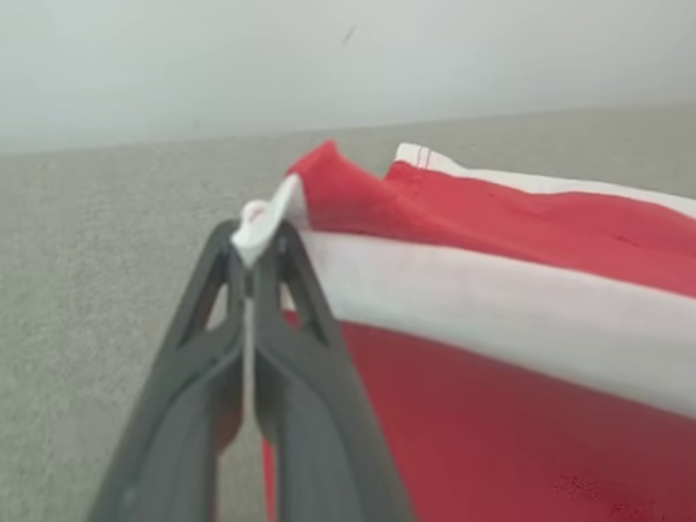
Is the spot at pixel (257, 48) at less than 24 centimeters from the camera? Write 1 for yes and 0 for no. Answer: 0
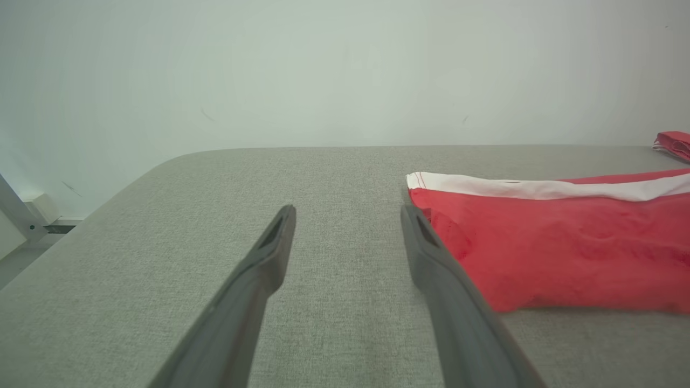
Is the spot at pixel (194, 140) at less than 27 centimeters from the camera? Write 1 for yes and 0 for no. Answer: 0
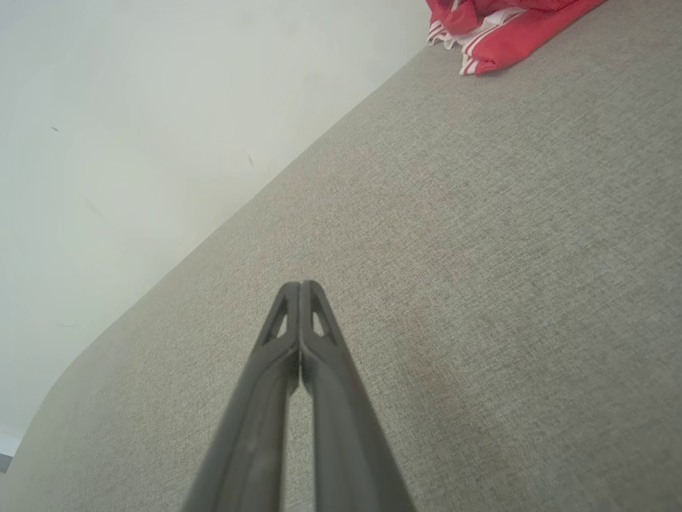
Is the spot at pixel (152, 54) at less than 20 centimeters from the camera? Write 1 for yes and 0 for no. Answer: 0
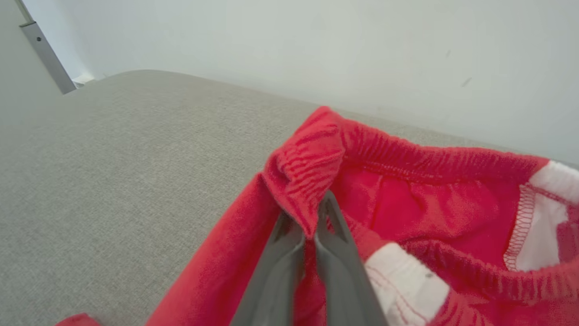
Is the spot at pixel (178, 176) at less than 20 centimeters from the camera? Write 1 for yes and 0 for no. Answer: 0
